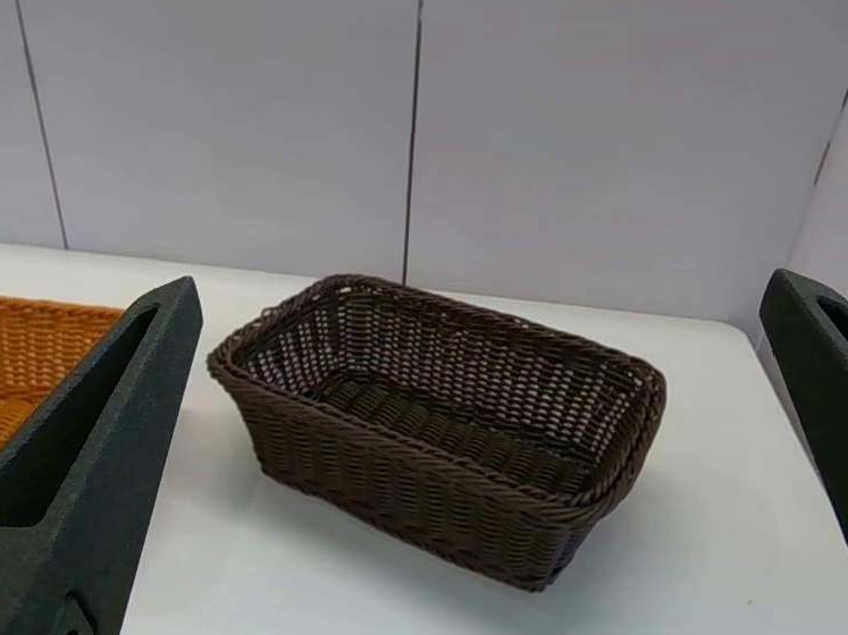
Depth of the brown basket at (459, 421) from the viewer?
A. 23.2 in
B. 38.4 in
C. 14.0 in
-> A
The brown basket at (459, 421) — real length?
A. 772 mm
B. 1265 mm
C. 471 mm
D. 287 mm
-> D
